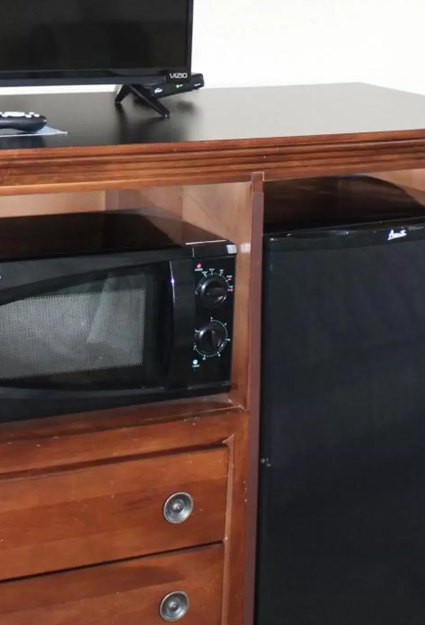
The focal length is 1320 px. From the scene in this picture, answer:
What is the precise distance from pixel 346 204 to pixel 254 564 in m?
0.62

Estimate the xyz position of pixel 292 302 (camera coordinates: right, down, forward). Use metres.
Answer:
(0.12, -0.02, 2.04)

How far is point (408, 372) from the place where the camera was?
220 cm

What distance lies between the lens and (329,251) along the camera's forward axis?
2051 mm

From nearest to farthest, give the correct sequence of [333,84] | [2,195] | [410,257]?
1. [2,195]
2. [410,257]
3. [333,84]

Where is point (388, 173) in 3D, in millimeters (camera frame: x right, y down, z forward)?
(323, -256, 2452)

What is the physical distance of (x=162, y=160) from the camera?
1.87 meters

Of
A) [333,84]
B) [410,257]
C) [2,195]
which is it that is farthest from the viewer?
[333,84]

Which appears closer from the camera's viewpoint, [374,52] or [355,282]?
[355,282]

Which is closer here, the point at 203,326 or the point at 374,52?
the point at 203,326

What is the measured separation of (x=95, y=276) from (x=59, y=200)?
1.46 ft

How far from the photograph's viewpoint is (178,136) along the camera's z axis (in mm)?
1928

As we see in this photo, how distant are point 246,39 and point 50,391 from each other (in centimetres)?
100

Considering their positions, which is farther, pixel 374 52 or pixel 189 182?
pixel 374 52

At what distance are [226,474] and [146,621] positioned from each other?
0.25 meters

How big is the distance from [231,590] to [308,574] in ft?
0.46

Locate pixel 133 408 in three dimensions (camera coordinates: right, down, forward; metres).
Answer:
(-0.12, 0.14, 2.01)

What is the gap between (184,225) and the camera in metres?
2.11

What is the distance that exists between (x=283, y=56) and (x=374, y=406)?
83cm

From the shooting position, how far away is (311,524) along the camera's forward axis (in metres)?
2.15

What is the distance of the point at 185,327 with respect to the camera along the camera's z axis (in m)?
1.97

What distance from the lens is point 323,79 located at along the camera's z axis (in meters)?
2.71

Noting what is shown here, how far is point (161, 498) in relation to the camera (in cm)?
201
